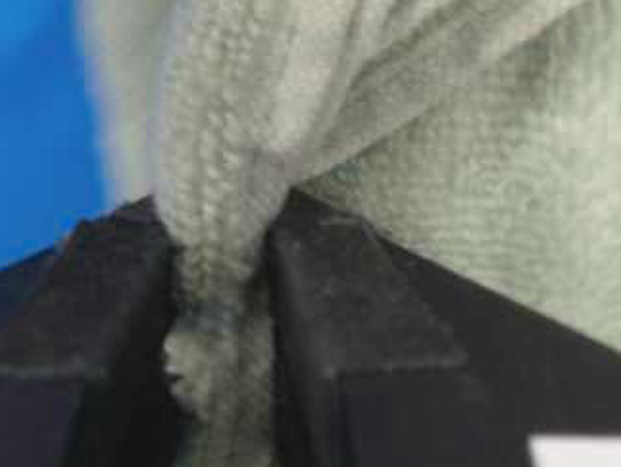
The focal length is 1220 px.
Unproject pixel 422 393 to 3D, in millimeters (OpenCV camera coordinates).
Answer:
(9, 13, 98)

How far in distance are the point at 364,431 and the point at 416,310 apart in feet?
0.074

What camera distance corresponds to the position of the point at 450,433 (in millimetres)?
93

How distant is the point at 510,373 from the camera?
0.102 meters

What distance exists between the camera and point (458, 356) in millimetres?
103

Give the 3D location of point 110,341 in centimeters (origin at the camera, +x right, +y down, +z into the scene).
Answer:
(-1.7, 0.9, 10.6)

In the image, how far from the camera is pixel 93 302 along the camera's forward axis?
0.116 meters

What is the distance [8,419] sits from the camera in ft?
0.308

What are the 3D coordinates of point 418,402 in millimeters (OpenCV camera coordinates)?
(8, 13, 97)

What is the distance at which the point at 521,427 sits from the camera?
9.4 centimetres

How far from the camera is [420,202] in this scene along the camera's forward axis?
168mm

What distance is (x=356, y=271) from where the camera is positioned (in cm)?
12.1

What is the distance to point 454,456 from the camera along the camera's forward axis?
0.091 m
